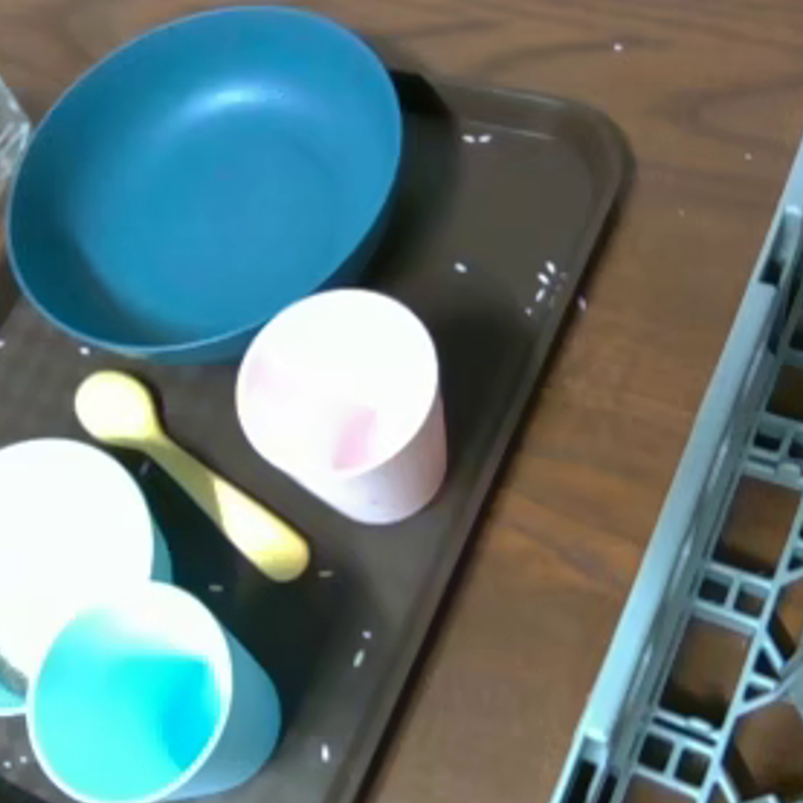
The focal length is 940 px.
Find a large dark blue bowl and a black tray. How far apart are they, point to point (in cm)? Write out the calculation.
Large dark blue bowl: at (204, 184), depth ≈ 50.3 cm
Black tray: at (511, 169), depth ≈ 46.6 cm
Difference in the image plane ≈ 16.0 cm
Depth difference = 50.3 - 46.6 = 3.7 cm
Straight-line distance = √(difference in the image plane² + depth difference²) = √(16.0² + 3.7²) = 16.4 cm
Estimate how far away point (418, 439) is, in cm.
34.1
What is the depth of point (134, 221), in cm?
50.1
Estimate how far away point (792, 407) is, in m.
0.385
